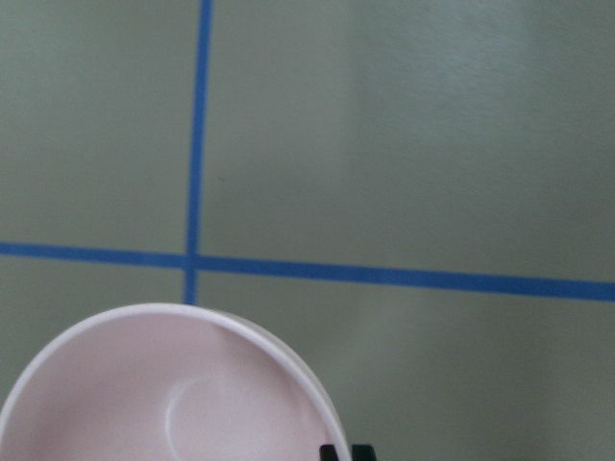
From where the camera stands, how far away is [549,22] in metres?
0.252

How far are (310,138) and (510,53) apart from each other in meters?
0.128

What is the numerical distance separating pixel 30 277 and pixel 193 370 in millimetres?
214

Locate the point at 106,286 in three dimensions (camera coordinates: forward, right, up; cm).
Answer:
(31.8, -14.4, -4.1)

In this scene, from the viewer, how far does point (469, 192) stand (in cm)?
25.8

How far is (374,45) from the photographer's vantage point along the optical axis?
0.919 feet

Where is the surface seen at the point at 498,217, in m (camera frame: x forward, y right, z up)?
(0.253, 0.109, 0.007)

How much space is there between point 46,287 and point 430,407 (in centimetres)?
28.4

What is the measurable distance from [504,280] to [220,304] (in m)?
0.176

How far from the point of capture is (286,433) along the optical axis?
195mm

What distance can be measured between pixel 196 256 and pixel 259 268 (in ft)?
0.152

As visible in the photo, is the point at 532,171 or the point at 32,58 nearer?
the point at 532,171

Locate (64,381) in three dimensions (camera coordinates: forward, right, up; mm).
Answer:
(178, -98, -62)

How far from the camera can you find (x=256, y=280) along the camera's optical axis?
0.951 feet

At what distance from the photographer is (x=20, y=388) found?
16.9 centimetres

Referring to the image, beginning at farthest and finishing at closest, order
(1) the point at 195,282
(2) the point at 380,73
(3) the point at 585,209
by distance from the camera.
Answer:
(1) the point at 195,282
(2) the point at 380,73
(3) the point at 585,209

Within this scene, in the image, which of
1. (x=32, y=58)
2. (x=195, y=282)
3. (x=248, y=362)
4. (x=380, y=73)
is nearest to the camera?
(x=248, y=362)

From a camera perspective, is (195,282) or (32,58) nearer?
(195,282)

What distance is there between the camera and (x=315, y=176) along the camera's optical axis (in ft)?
0.934

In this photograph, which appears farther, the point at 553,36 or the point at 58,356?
the point at 553,36

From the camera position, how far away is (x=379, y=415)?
264 mm

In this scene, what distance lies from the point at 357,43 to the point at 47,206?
254mm

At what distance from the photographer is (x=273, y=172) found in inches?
11.55
